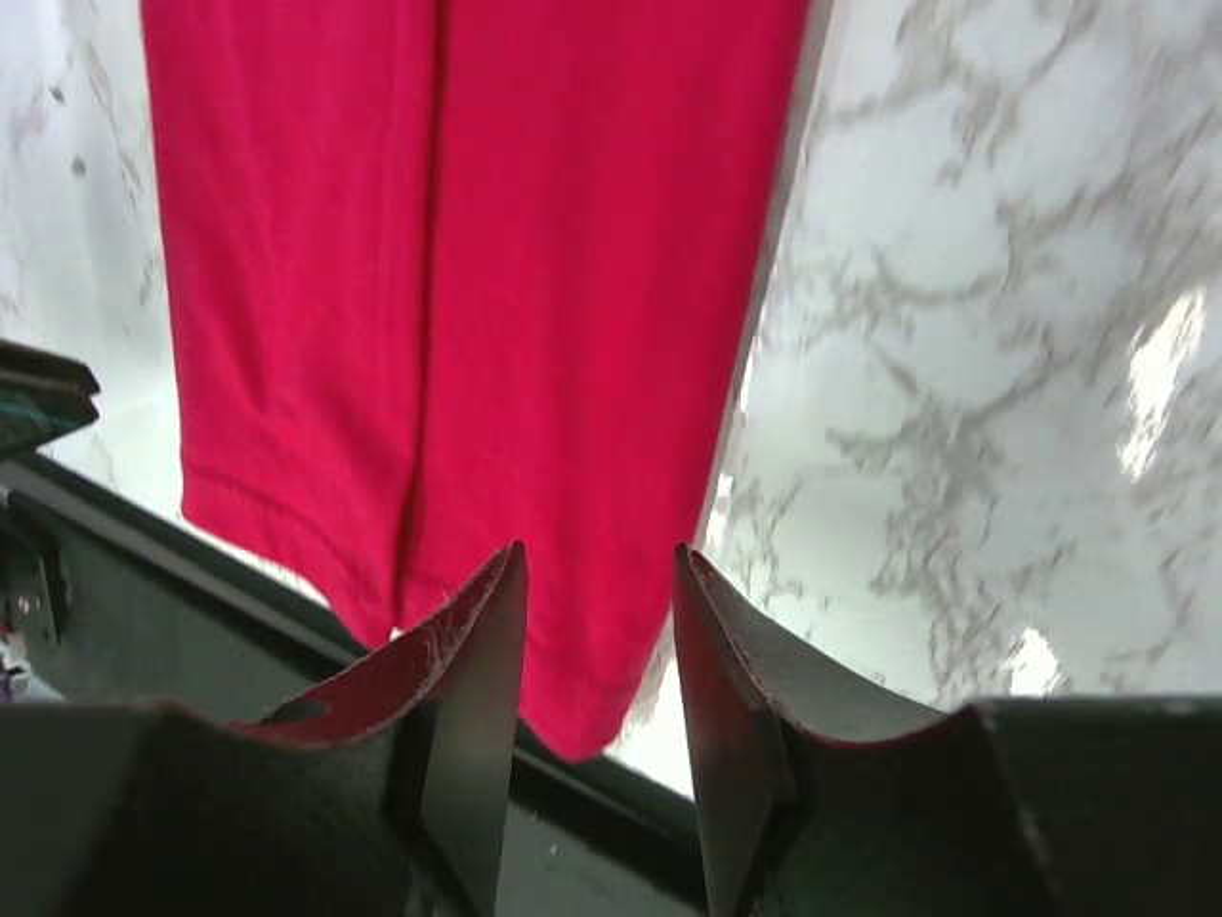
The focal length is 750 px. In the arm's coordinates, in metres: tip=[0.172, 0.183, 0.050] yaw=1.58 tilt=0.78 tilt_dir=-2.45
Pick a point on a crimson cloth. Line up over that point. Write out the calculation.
Crimson cloth: at (464, 228)
Where the gripper would land: (683, 507)
Gap right in the picture ≈ -0.064 m
Gap up in the picture ≈ 0.065 m
Picture right, in the arm's axes = (cos(yaw), sin(yaw)) = (cos(1.58), sin(1.58)) = (-0.009, 1.000)
Picture up, in the arm's axes = (-sin(yaw), cos(yaw)) = (-1.000, -0.009)
Move = gap right · picture right + gap up · picture up = -0.064 · (-0.009, 1.000) + 0.065 · (-1.000, -0.009) = (-0.064, -0.065) m
New position = tip + move = (0.172, 0.183) + (-0.064, -0.065) = (0.108, 0.118) m
Length of the move = √((-0.064)² + (-0.065)²) = 0.091 m
Lined up already (within 0.02 m)? 0.091 ≥ 0.02, so no
